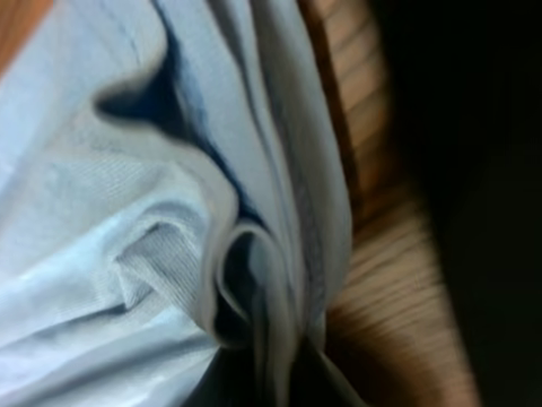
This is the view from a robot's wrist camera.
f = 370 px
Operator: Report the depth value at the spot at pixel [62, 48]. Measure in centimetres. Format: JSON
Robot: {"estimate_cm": 9.0}
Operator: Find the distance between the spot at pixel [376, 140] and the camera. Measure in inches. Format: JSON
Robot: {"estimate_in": 3.2}
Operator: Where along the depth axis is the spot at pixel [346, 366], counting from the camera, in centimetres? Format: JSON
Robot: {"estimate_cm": 11.8}
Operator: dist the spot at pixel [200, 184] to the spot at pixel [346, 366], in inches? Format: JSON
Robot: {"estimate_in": 3.0}
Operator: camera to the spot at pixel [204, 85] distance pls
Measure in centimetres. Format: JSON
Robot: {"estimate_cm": 8.1}
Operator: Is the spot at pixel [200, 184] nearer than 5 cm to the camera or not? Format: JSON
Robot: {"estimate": false}
